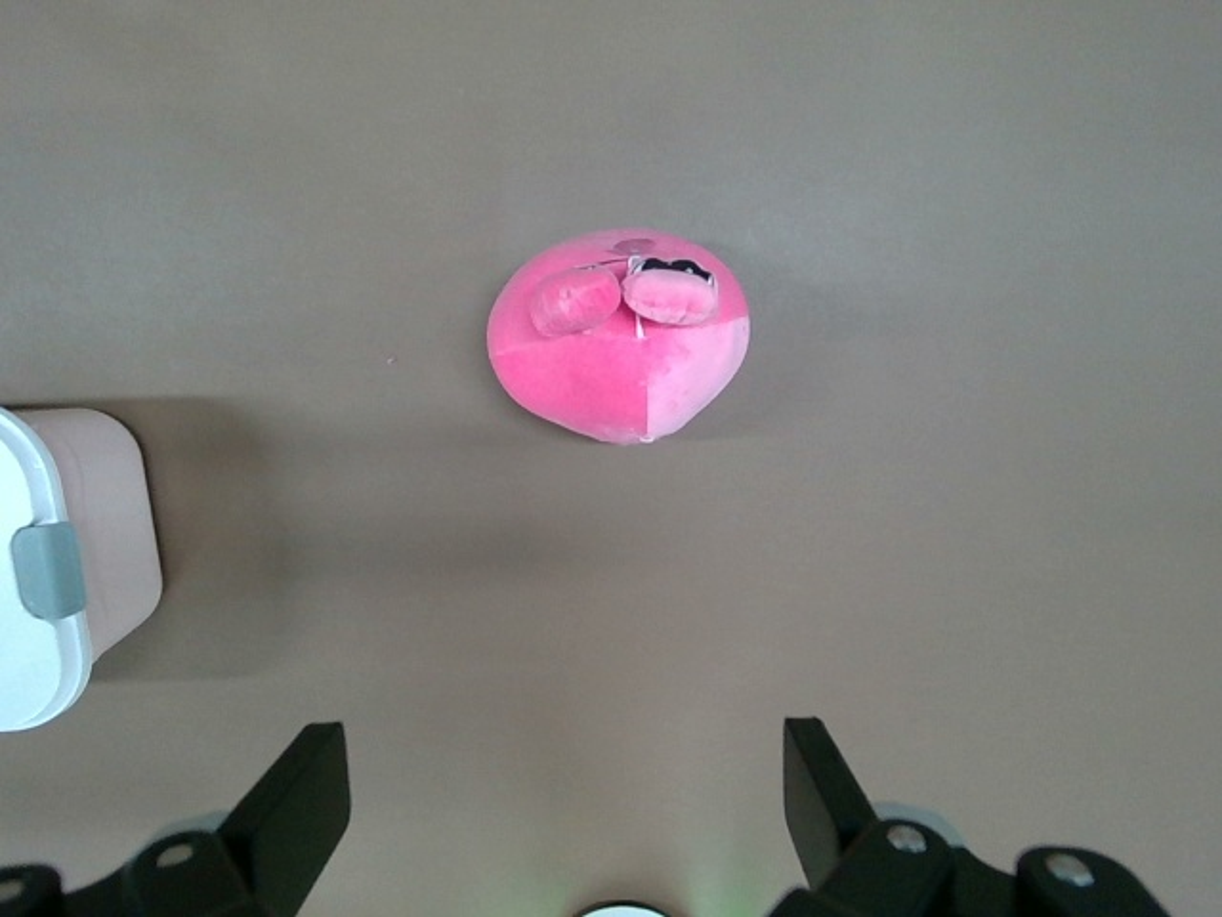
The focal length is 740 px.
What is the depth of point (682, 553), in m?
0.639
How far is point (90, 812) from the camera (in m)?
0.707
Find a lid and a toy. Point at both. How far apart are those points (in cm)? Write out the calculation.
Lid: at (44, 635), depth ≈ 50.0 cm
Toy: at (621, 325), depth ≈ 44.9 cm
Difference across the image ≈ 44.2 cm
Depth difference = 50.0 - 44.9 = 5.1 cm
Distance = √(difference across the image² + depth difference²) = √(44.2² + 5.1²) = 44.5 cm
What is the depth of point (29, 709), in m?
0.512
